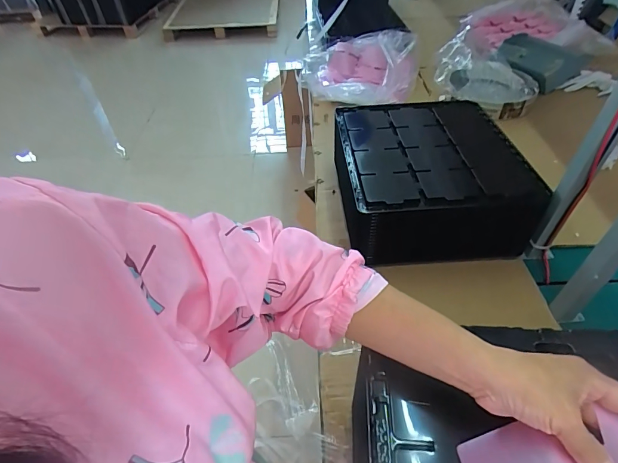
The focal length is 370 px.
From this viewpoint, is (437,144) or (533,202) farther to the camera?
(437,144)

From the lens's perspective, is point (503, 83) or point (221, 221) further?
point (503, 83)

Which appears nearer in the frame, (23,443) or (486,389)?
(23,443)

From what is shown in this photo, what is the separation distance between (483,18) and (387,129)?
1168 mm

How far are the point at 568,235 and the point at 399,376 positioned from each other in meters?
0.64

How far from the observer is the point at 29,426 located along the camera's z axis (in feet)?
0.48

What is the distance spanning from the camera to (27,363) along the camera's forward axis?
15.6 cm

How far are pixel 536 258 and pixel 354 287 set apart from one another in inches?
23.72

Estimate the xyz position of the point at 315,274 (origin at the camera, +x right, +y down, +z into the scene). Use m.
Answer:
(0.006, 0.036, 0.307)

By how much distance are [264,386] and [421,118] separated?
998mm

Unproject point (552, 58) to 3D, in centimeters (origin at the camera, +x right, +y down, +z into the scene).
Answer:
(81.7, -58.3, 123.9)

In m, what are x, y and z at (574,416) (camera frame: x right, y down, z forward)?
(0.182, 0.127, 0.253)

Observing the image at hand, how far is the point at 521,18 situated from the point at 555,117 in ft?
2.44

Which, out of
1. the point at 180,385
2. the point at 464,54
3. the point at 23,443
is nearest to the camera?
the point at 23,443

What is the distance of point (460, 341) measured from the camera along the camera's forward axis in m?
0.28

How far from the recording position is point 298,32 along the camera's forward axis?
92.18 inches

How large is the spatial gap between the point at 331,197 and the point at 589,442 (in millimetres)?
693

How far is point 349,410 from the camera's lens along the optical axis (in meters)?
0.55

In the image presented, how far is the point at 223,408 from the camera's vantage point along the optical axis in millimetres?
222

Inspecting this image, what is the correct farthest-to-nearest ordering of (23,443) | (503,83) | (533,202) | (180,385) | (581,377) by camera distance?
(503,83), (533,202), (581,377), (180,385), (23,443)

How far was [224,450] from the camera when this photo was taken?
22.0cm

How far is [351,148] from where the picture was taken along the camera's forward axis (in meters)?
0.76

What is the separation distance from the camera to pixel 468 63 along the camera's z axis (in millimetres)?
1017
